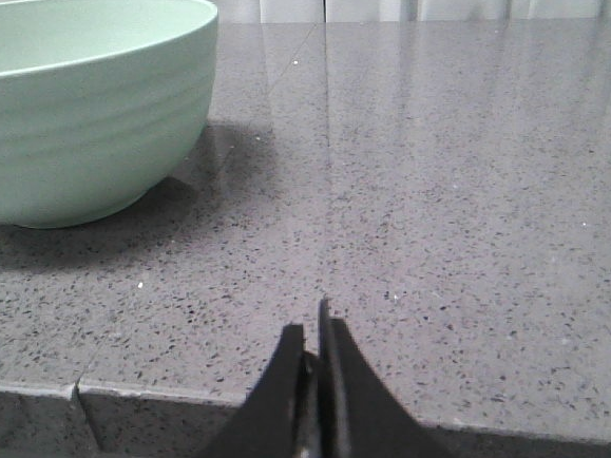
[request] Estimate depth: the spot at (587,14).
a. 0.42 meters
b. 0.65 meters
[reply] b. 0.65 meters
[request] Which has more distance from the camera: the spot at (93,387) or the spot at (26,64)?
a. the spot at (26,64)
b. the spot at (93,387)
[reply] a. the spot at (26,64)
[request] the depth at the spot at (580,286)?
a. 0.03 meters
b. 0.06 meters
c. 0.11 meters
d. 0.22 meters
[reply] d. 0.22 meters
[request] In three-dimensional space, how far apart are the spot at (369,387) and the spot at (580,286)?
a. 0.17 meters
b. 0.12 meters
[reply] a. 0.17 meters
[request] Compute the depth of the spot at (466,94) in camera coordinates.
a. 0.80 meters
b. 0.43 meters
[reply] b. 0.43 meters
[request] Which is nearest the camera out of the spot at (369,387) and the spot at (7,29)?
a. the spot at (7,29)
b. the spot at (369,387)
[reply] b. the spot at (369,387)
